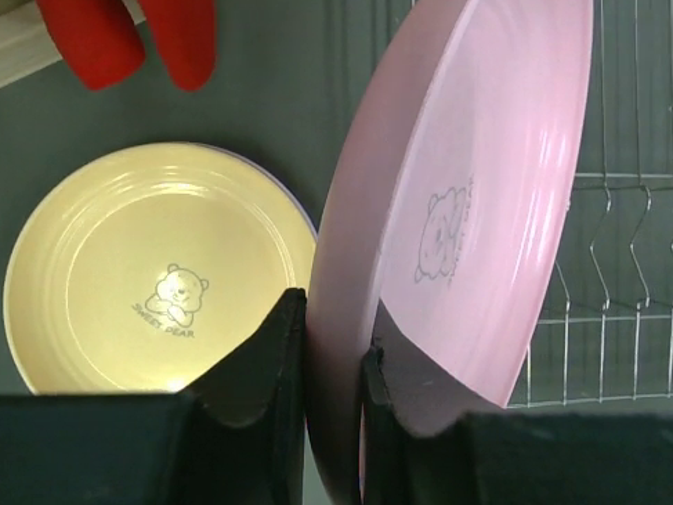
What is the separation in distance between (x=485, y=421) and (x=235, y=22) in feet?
1.289

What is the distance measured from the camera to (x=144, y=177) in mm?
351

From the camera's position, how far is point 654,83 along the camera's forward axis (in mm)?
436

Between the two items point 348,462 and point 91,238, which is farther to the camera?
point 91,238

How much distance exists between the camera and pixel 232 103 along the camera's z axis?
380 mm

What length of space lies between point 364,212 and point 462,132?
9.3 cm

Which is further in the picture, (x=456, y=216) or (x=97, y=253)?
(x=97, y=253)

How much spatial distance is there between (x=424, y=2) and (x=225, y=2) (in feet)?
1.024

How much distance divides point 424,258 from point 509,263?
0.074m

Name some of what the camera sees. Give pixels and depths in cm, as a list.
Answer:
- pink plate (474, 204): 20.3 cm
- dish rack (668, 245): 44.7 cm

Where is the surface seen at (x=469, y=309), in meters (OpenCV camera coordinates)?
(0.055, 0.023, 0.224)

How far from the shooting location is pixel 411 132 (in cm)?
9.2

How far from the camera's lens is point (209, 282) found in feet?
1.224

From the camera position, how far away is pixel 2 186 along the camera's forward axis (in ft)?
1.170

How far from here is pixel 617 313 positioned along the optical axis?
1.449ft

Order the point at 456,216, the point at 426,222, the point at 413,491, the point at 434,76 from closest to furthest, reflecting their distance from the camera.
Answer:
the point at 413,491 → the point at 434,76 → the point at 426,222 → the point at 456,216

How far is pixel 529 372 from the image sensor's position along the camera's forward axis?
0.429m

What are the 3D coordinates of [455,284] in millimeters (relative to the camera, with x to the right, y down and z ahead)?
(45, 12, 208)
